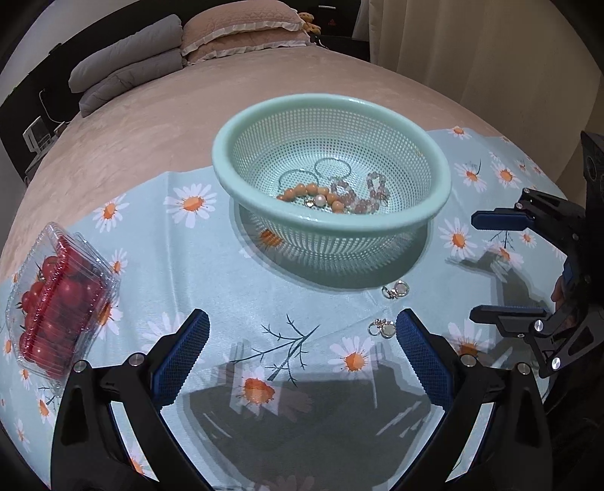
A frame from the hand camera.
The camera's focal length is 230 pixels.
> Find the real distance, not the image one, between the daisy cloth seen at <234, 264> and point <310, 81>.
0.514 metres
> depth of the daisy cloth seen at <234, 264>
0.194 metres
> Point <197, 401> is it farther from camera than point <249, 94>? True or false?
false
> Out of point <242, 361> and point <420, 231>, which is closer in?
point <242, 361>
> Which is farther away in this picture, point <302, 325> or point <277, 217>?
point <302, 325>
